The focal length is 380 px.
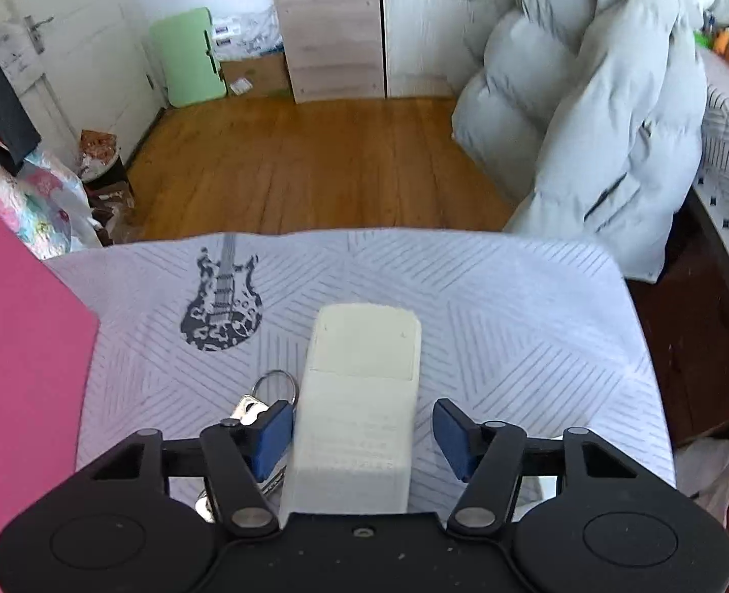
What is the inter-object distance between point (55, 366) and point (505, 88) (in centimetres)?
76.9

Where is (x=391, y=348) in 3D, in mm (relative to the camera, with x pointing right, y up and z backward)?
(11, -21, -153)

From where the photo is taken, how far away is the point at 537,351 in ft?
0.591

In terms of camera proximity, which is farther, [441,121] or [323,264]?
[441,121]

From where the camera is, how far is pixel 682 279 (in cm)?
57.3

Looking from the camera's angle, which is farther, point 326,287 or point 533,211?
point 533,211

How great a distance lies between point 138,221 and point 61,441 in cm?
145.2

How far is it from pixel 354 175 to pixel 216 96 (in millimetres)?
1207

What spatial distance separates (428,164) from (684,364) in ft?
3.619

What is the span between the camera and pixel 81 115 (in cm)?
117.2

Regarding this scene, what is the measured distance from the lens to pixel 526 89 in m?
0.569

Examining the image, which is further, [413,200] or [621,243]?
[413,200]

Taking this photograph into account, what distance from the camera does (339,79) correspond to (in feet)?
5.187

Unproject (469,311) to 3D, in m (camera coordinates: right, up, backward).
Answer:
(0.055, -0.008, -0.194)

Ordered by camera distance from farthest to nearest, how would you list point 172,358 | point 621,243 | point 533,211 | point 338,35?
point 338,35 → point 621,243 → point 533,211 → point 172,358

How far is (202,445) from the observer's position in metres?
0.081

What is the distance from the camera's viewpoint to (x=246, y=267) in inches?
8.53

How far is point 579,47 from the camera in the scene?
445 mm

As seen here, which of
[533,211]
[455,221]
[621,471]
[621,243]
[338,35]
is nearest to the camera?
[621,471]

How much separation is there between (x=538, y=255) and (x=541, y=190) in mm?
328

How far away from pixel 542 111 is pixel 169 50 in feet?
6.653

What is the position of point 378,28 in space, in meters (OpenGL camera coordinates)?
(0.062, 1.176, -1.355)

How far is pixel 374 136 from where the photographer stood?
4.867ft
